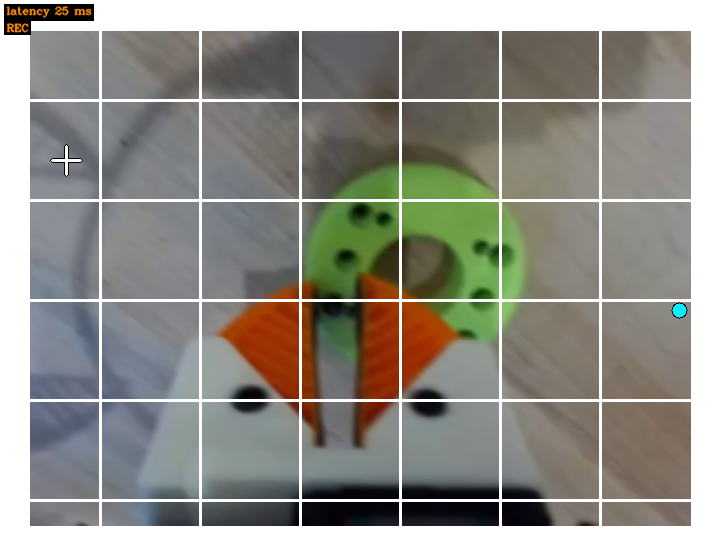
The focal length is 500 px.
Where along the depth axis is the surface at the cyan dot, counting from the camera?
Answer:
Somewhere near 9.4 in.
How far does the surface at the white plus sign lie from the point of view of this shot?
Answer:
Approximately 7.7 in.
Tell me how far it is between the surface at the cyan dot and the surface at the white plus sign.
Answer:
roughly 10.8 in
